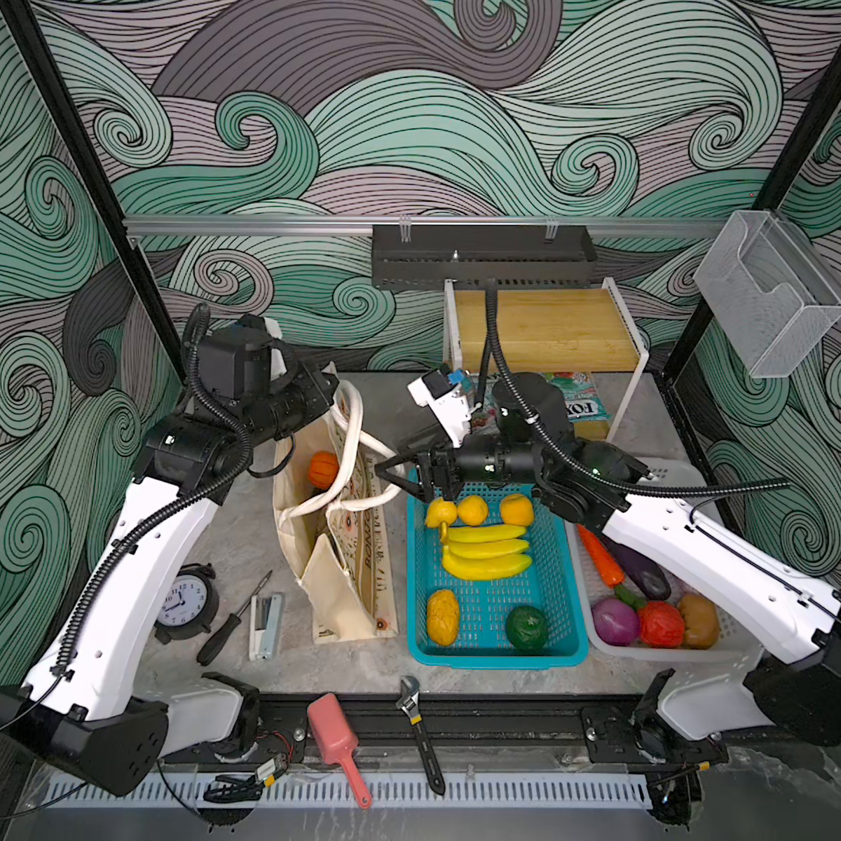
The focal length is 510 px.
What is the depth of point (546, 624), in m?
0.822
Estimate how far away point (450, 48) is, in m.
0.768
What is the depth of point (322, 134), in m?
0.863
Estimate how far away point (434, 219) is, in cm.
96.6
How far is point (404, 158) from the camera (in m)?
0.895
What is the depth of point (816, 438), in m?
0.846
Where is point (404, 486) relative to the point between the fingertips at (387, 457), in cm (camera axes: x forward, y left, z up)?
-5.0, -2.2, -2.9
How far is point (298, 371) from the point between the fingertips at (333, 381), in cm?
10.8
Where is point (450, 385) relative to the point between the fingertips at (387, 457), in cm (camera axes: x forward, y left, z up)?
-7.2, -7.5, 8.8
